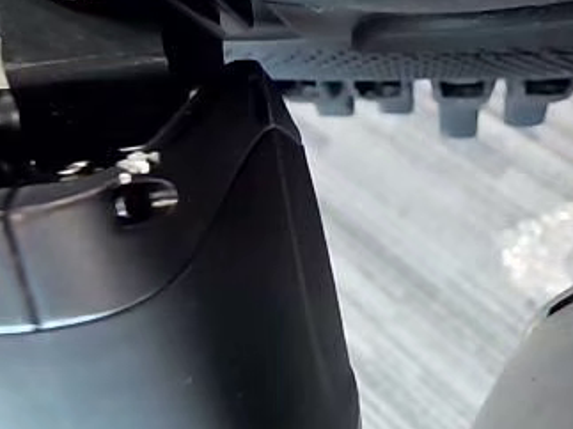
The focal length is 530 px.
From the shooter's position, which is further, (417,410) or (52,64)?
(417,410)

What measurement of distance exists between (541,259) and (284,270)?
0.586m

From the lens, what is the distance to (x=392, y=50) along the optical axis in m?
0.073

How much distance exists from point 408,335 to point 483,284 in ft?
0.411

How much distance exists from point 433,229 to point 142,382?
62.3 centimetres

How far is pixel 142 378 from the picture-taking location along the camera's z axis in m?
0.057

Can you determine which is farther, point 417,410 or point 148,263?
point 417,410

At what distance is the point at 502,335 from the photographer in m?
0.621

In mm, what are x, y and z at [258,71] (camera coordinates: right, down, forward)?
(-3, -17, 65)

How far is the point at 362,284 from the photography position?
0.715 m

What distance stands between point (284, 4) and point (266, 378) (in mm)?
43

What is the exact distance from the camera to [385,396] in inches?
28.56

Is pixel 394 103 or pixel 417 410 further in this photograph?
pixel 417 410

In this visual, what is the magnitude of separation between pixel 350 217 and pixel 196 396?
65.5 cm

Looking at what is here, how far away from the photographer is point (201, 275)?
56 millimetres

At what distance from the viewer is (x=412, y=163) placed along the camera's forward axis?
25.50 inches

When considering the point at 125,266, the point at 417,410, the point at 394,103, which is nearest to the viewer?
the point at 125,266

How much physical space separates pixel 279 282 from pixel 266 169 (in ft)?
0.045

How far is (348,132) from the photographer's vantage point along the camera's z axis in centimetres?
68.6

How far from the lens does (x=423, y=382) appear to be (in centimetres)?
69.4

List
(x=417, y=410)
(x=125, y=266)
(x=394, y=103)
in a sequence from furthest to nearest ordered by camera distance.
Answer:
(x=417, y=410)
(x=394, y=103)
(x=125, y=266)

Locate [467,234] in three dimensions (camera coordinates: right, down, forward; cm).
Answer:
(21.6, 2.6, 62.4)

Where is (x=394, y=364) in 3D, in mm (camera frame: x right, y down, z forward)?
(142, 194, 711)
